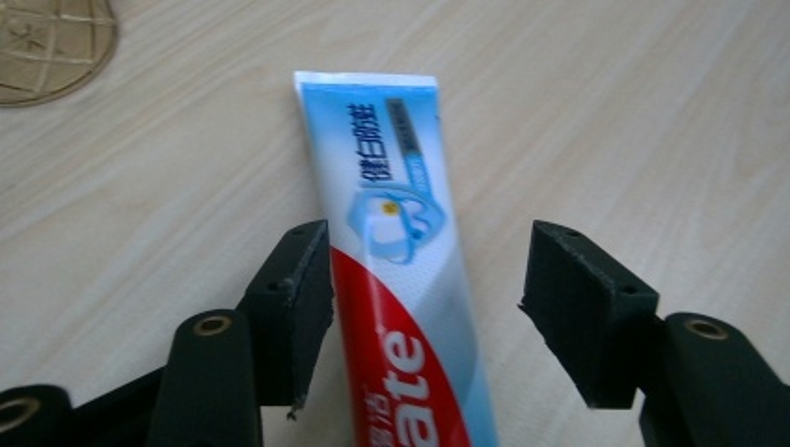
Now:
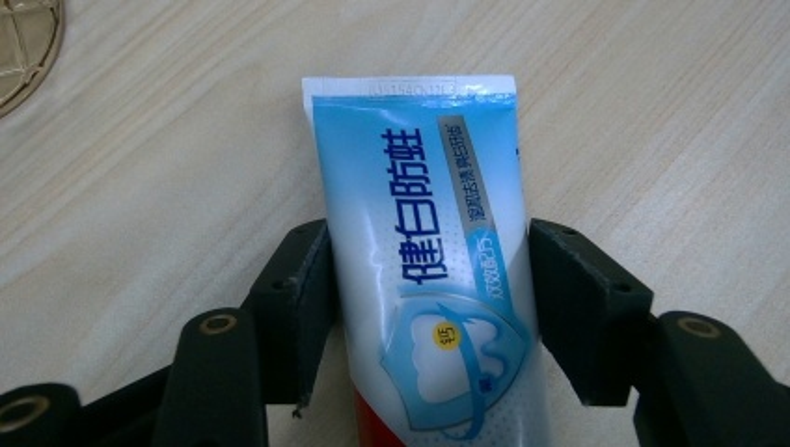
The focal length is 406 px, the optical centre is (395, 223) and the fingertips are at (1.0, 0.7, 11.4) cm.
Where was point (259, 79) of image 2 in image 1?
[262, 77]
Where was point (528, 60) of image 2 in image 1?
[446, 71]
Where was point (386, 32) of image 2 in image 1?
[351, 51]
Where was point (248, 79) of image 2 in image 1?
[254, 76]
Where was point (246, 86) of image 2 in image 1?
[253, 81]
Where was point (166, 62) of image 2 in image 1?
[194, 64]
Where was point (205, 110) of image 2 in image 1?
[222, 95]
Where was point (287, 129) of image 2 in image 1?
[281, 109]
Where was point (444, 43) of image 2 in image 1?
[390, 59]
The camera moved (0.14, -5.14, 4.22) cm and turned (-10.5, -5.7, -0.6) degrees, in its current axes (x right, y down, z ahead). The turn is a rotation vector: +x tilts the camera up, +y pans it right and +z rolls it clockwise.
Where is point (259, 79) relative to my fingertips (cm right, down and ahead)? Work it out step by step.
Same point in image 1: (262, 77)
Lens distortion: small
Corrected for the turn = (262, 77) rotated by (10.5, 5.7, 0.6) degrees = (298, -10)
Shift in y = -10 − 79 = -89 px
Pixels from centre = -10 − 223 = -233 px
Depth = (focal length × move down − pixels from centre × move ahead) / shift = (406 × (-5.14) − (-233) × 4.22) / (-89) = (-2086.84 − (-983.26)) / (-89) = -1103.58 / (-89) = 12.4 cm
Right of the camera = (x − centre x) × depth / focal length = (259 − 395) × 12.4 / 406 = -4.2 cm
Down from the camera = (y − centre y) × depth / focal length = (79 − 223) × 12.4 / 406 = -4.4 cm
Offset = (right, down, depth) − fingertips = (-4.2, -4.4, 12.4) − (1.0, 0.7, 11.4) = (-5.2, -5.1, 1.0) cm
If I closed now, would that point be between the fingertips? no
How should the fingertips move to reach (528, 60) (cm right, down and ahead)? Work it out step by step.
Same point in image 1: (446, 71)
Lens distortion: small
Corrected for the turn = (446, 71) rotated by (10.5, 5.7, 0.6) degrees = (497, -24)
Shift in y = -24 − 60 = -84 px
Pixels from centre = -24 − 223 = -247 px
Depth = (focal length × move down − pixels from centre × move ahead) / shift = (406 × (-5.14) − (-247) × 4.22) / (-84) = (-2086.84 − (-1042.34)) / (-84) = -1044.5 / (-84) = 12.4 cm
Right of the camera = (x − centre x) × depth / focal length = (528 − 395) × 12.4 / 406 = 4.1 cm
Down from the camera = (y − centre y) × depth / focal length = (60 − 223) × 12.4 / 406 = -5.0 cm
Offset = (right, down, depth) − fingertips = (4.1, -5.0, 12.4) − (1.0, 0.7, 11.4) = (3.1, -5.7, 1.0) cm
If I closed now, would that point be between the fingertips? no
